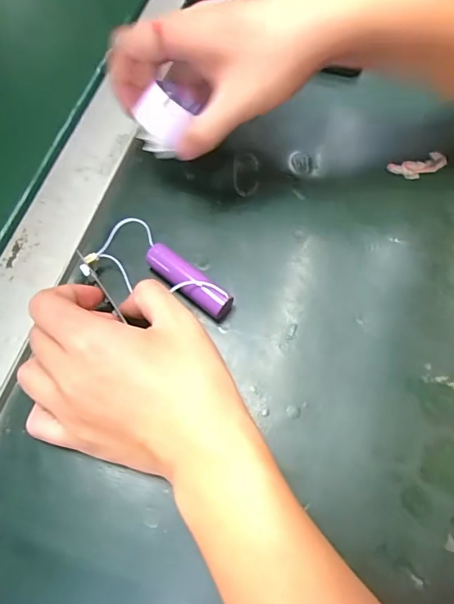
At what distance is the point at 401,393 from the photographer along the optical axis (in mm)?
292

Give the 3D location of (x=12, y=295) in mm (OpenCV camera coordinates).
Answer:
(-145, -5, 317)

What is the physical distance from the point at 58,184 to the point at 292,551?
288mm

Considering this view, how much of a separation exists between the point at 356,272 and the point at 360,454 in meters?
0.121

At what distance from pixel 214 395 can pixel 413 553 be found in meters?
0.141

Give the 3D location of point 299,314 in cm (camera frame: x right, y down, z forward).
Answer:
(4.8, 0.8, 31.3)

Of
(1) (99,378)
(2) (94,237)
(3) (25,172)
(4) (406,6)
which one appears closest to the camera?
(1) (99,378)

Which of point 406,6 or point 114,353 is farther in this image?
point 406,6

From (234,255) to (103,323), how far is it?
11.7 cm

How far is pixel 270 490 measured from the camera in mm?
226

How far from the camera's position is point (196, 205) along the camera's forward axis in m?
0.348

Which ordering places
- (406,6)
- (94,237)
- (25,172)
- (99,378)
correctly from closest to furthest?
(99,378), (406,6), (94,237), (25,172)

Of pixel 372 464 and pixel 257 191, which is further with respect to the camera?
pixel 257 191

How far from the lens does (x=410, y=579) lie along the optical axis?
254 millimetres

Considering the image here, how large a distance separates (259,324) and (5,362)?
16.5 cm

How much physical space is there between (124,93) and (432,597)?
13.88 inches

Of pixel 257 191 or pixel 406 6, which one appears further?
pixel 257 191

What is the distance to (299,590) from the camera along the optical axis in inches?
8.00

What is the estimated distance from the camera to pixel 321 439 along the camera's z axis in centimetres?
28.2

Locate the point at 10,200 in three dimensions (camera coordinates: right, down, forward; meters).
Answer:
(-0.565, -0.266, 1.223)

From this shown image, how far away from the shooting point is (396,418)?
0.286 meters

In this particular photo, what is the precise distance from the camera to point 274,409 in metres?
0.291

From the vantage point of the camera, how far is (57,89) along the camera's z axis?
1118mm
